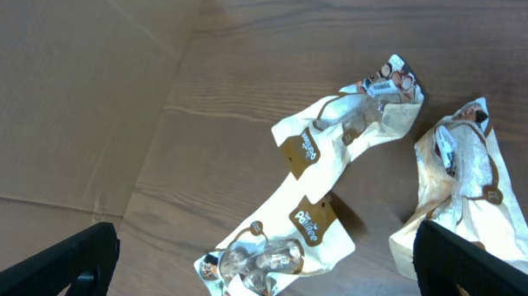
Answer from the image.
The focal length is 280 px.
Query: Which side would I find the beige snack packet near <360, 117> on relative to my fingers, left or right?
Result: Right.
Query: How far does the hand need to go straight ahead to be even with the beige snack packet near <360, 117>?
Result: 0.300 m.
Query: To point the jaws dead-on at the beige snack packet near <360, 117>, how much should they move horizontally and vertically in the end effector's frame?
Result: Right: 0.153 m, then down: 0.075 m.
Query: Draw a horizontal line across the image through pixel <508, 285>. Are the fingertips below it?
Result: No.
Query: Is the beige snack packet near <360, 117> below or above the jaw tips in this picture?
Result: Above.
